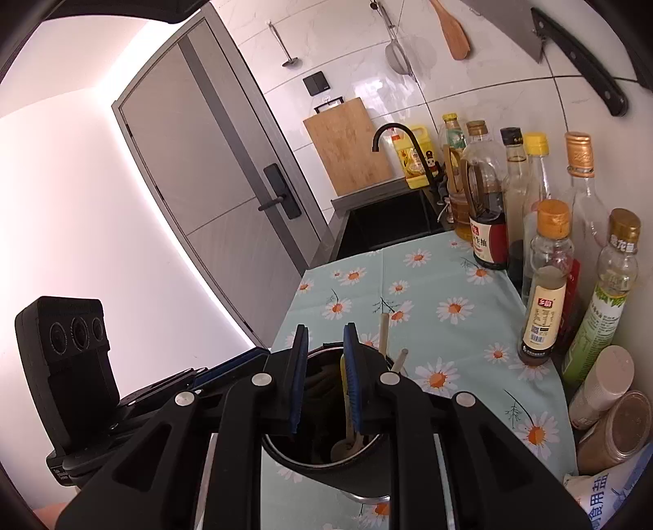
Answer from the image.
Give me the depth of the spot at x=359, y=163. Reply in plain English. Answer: The depth is 0.950 meters.
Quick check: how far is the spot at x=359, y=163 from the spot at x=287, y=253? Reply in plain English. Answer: Estimated: 0.614 meters.
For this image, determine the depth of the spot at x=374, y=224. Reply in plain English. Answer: The spot at x=374, y=224 sits about 1.014 meters away.
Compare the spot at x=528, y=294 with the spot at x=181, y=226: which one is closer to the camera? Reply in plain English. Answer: The closer one is the spot at x=528, y=294.
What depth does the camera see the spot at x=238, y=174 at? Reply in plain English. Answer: I'd estimate 1.119 meters.
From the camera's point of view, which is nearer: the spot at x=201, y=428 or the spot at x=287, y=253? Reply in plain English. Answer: That's the spot at x=201, y=428.
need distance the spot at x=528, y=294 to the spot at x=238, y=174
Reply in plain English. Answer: It comes to 1.219 meters.
